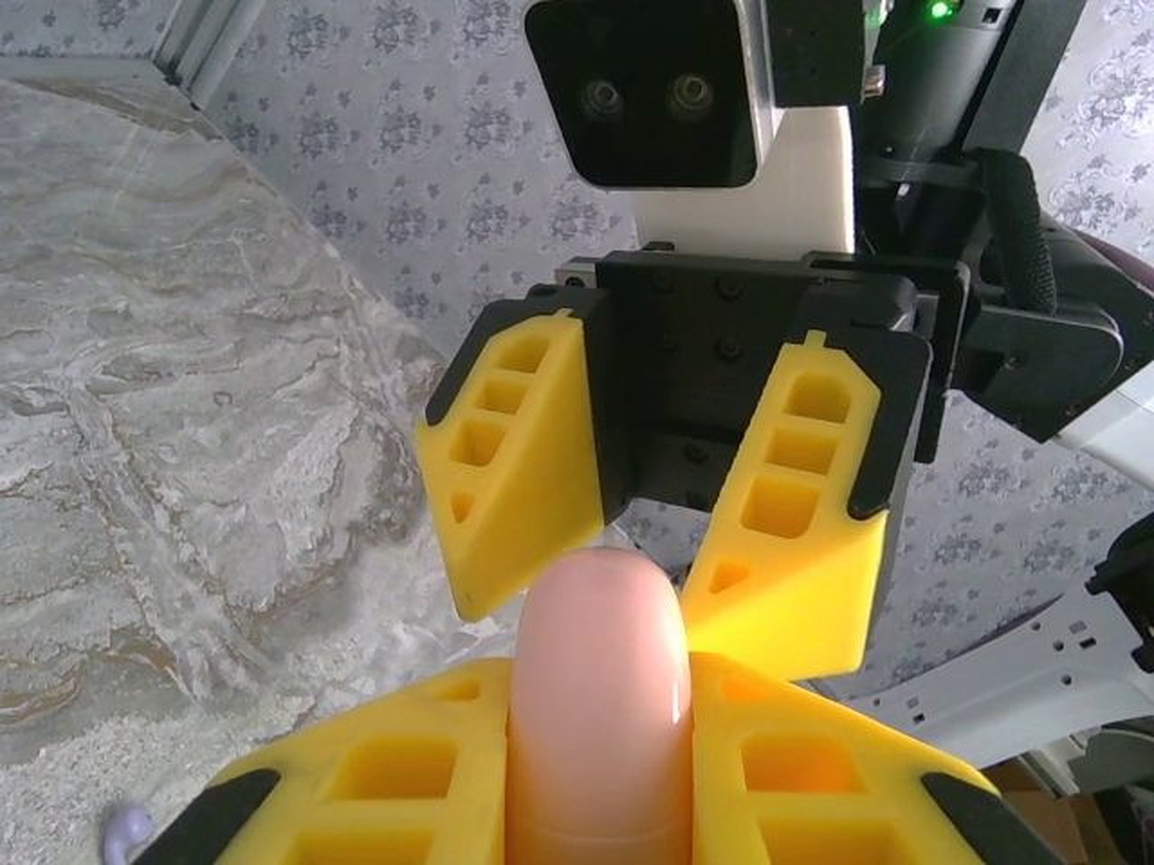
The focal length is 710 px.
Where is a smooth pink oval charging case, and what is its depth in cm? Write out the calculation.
Pixel: (601, 694)
Endpoints: (511, 706), (689, 706)
Size in pixels = 689 − 511 = 178 px
Physical size ≈ 1.9 cm
Distance = focal length × physical size ÷ size in pixels = 710 × 1.9 ÷ 178 = 7.6 cm
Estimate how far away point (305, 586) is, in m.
0.427
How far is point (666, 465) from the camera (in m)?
0.181
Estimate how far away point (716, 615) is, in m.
0.099
